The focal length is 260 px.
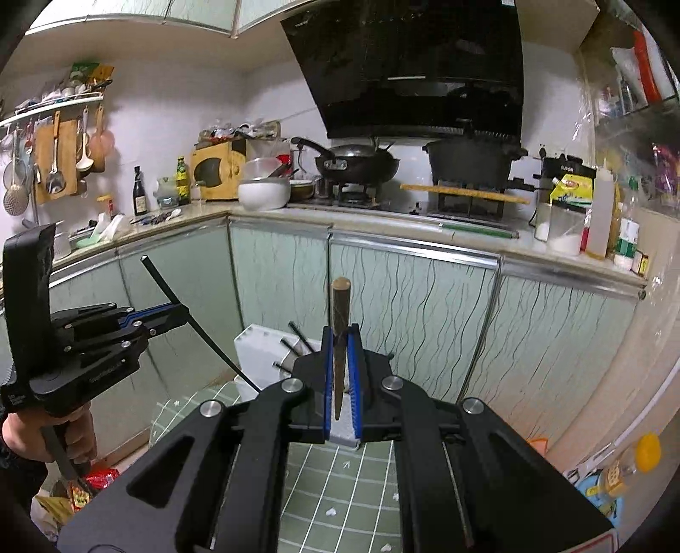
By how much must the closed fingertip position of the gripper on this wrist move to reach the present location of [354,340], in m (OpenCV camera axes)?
(0.006, -0.008, -0.021)

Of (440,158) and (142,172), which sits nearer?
(440,158)

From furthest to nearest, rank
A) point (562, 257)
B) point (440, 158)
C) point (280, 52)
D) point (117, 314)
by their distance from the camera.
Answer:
1. point (280, 52)
2. point (440, 158)
3. point (562, 257)
4. point (117, 314)

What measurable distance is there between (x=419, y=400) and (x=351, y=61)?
1.12 metres

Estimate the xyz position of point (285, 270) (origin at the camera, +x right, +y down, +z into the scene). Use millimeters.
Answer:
(-168, -5, 840)

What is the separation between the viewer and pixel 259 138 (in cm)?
107.0

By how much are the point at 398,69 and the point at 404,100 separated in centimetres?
14.4

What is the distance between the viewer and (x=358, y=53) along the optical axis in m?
0.74

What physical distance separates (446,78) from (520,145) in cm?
39.0

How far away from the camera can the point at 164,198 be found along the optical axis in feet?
3.52

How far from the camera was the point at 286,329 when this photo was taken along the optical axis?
3.096 ft

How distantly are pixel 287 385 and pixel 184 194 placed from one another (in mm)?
1409

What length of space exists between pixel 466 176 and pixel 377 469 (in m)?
0.76

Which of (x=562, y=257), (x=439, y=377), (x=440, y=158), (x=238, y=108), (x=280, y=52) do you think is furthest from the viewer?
(x=238, y=108)

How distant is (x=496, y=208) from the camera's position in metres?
0.73

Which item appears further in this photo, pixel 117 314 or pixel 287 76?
pixel 287 76

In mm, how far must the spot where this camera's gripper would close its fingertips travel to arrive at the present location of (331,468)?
383

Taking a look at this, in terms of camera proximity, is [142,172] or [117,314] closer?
[117,314]

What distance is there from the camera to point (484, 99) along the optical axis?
0.69 meters

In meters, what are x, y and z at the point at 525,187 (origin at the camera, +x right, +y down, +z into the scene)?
(0.549, -0.248, 0.590)

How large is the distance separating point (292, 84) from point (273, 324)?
1307 millimetres

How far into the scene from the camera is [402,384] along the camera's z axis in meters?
0.08

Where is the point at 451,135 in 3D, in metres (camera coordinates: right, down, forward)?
(0.470, -0.564, 0.900)

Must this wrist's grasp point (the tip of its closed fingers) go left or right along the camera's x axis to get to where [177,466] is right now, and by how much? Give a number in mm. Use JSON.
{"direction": "left", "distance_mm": 45}

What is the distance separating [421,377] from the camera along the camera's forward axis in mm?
701

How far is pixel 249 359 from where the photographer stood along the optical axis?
420 millimetres

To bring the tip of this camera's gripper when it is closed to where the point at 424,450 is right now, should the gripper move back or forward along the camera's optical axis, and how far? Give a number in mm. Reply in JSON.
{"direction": "back", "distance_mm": 78}
